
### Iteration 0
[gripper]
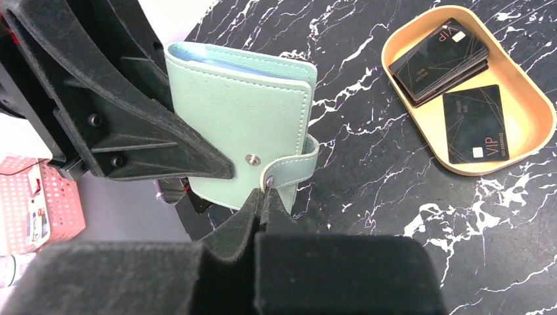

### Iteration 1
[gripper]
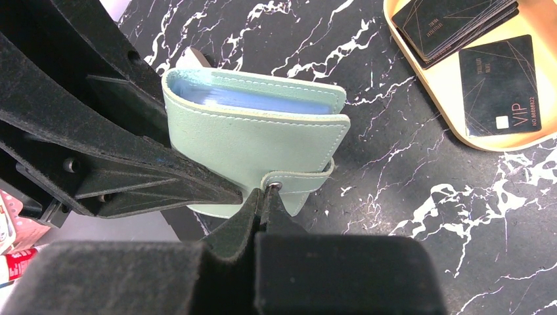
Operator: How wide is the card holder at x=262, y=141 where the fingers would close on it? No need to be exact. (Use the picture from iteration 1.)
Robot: Approximately 3 in.
